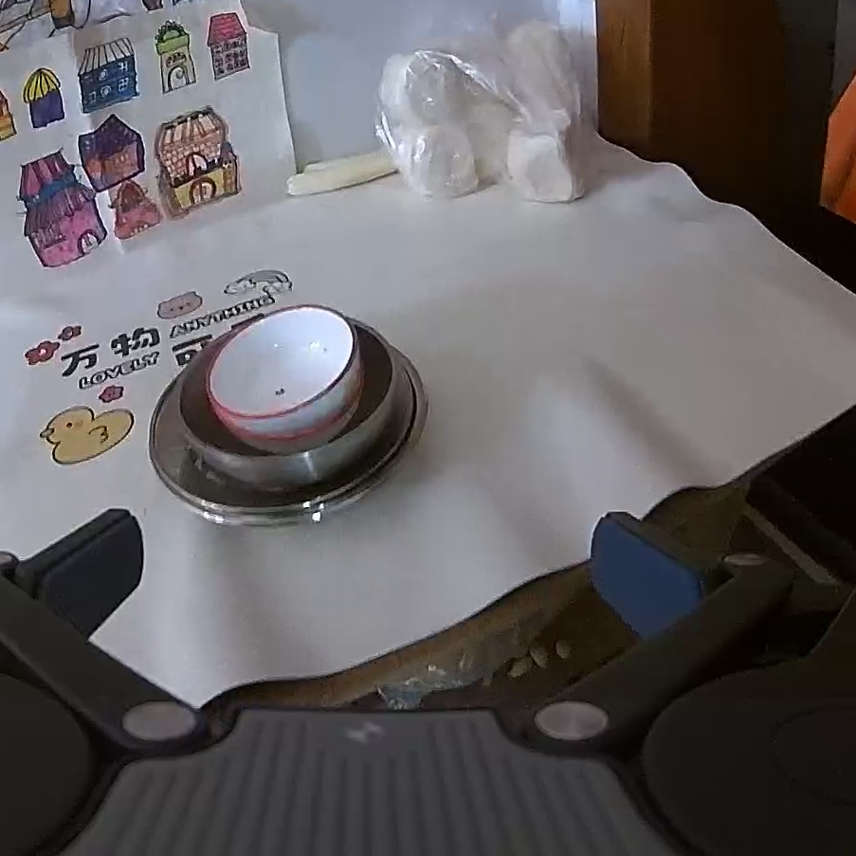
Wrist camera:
Question: Pulling the white cloth at x=613, y=350 toward the side edge of the photo it's farthest from: left or right?
Answer: left

Question: Relative to the white cloth at x=613, y=350, is the camera's pointing error a rightward one?
Answer: no

